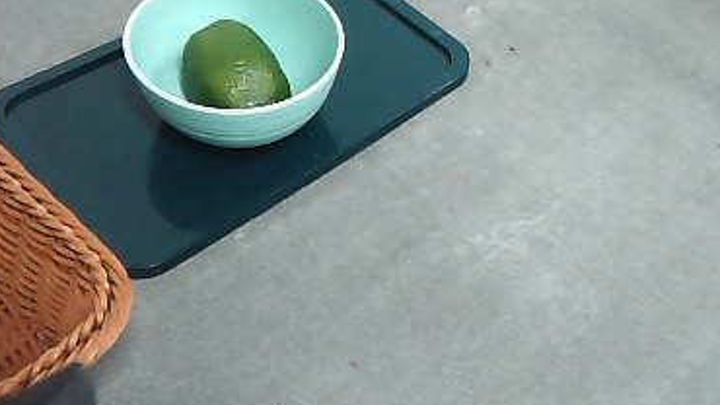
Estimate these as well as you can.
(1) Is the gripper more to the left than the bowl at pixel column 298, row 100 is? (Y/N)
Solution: N.
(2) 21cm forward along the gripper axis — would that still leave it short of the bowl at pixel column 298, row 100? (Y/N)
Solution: Y.
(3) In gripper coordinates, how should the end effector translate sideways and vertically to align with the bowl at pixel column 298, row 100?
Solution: 7.0cm to the left and 6.2cm down.
